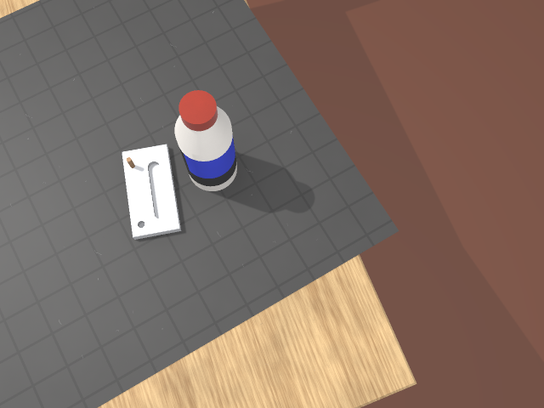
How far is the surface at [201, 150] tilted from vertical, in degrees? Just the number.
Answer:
23
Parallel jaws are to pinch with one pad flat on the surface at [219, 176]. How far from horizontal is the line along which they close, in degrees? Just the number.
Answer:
0
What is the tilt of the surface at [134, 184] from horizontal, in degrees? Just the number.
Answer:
0
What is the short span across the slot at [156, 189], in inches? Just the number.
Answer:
0.5
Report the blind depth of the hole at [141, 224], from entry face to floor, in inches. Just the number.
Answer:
0.3
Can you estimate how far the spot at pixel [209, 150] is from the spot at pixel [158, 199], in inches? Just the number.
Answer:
4.4
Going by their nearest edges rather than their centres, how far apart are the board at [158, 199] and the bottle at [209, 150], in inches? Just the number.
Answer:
0.6
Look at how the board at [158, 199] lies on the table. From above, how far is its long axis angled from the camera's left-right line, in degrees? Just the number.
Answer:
79
